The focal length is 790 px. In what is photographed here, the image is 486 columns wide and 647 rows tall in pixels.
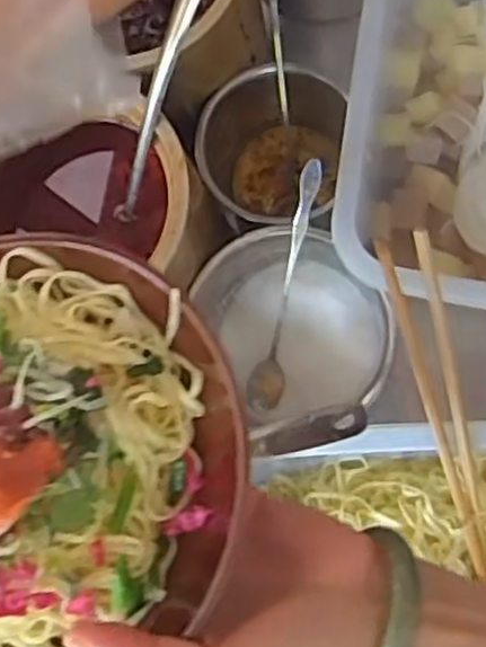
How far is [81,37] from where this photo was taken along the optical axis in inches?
13.10

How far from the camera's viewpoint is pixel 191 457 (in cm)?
33.3

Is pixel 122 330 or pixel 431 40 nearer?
pixel 122 330

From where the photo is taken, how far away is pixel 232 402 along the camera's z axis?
1.113 ft

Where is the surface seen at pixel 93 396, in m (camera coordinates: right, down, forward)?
(-0.056, 0.026, 0.313)

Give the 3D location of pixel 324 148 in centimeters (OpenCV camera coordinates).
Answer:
(6.5, -14.0, 61.6)

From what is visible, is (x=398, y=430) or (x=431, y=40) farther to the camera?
(x=431, y=40)

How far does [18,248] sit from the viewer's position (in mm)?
334

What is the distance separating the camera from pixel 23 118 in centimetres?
35.3

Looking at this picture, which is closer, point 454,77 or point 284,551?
point 284,551

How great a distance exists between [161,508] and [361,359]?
255 millimetres

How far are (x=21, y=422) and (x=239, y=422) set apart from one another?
0.288ft

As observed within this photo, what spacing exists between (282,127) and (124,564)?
1.313 feet

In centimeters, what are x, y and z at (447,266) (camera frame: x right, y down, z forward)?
(14.5, -4.1, 55.1)

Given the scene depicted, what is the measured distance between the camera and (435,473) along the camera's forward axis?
52.0 centimetres

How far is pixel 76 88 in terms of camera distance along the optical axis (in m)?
0.343

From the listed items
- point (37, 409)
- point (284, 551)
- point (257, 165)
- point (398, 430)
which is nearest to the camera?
point (37, 409)

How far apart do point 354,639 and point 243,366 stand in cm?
28.2

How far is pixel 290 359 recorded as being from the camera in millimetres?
567

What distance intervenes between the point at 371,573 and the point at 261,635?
0.051 m

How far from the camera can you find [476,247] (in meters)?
0.543

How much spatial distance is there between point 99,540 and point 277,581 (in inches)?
2.79

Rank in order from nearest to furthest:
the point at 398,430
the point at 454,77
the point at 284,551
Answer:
the point at 284,551 → the point at 398,430 → the point at 454,77
